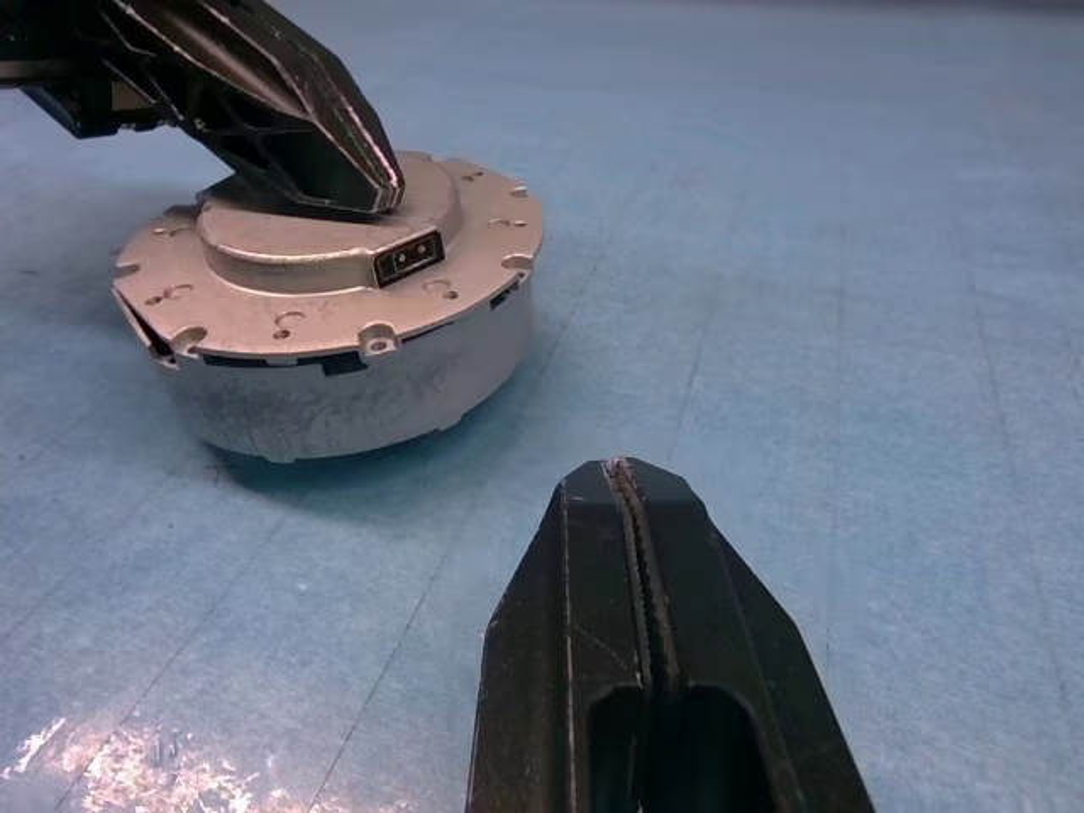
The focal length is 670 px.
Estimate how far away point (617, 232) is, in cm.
23.4
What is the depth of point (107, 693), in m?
0.12
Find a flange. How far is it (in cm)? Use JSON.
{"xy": [302, 337], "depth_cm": 12.7}
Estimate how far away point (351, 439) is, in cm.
14.1
